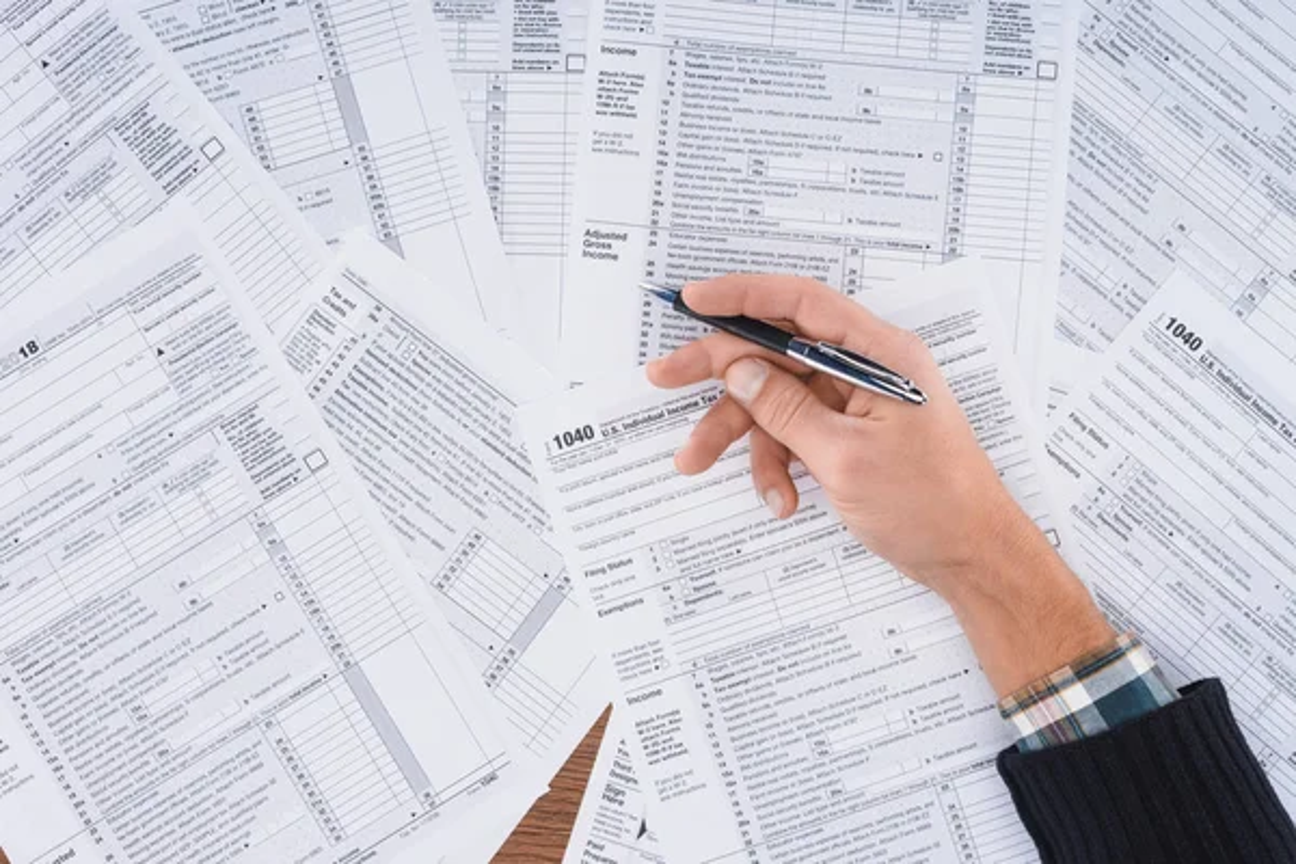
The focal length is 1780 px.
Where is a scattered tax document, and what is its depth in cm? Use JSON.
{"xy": [454, 482], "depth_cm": 81.9}
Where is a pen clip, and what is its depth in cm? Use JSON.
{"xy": [865, 366], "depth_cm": 75.1}
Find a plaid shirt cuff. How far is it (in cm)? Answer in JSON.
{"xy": [1087, 696], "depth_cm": 76.5}
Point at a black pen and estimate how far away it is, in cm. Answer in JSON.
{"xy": [802, 351], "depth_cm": 75.5}
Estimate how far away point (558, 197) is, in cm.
83.1
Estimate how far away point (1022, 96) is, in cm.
82.6
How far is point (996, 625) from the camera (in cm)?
77.6
